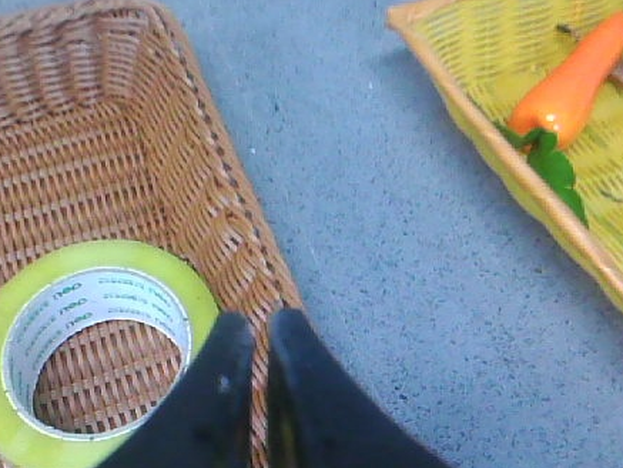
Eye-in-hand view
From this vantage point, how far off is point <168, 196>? 399 millimeters.
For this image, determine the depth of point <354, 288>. 406 millimeters.
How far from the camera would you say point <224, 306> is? 355 millimeters.
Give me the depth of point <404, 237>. 428 millimeters.
